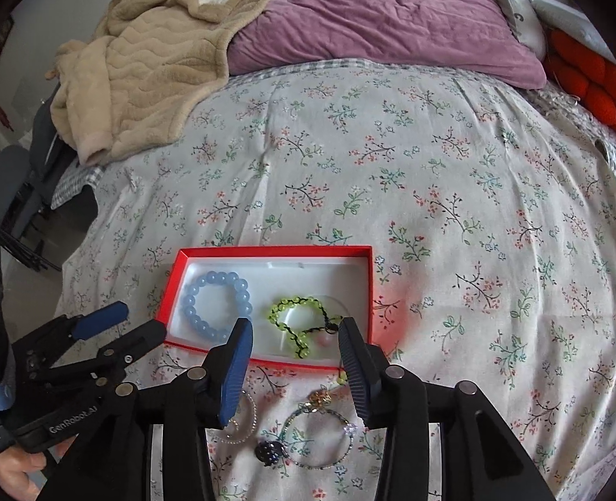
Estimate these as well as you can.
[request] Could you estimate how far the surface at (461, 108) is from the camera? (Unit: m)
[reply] It's roughly 0.282 meters from the lens.
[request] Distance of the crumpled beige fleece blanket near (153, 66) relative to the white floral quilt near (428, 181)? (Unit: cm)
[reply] Just about 70.9 centimeters.
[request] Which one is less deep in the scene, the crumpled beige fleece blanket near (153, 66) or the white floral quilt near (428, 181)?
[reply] The white floral quilt, I think.
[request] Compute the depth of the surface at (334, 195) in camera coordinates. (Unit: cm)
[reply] 28.3 centimeters or so.
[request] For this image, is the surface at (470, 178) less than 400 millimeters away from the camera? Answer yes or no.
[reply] yes
